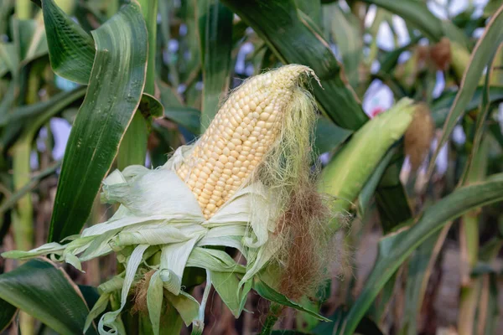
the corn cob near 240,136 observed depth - 56.9 cm.
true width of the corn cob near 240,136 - 4.8 cm.
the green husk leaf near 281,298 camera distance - 54.9 cm.
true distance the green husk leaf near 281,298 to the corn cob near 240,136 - 12.6 cm.
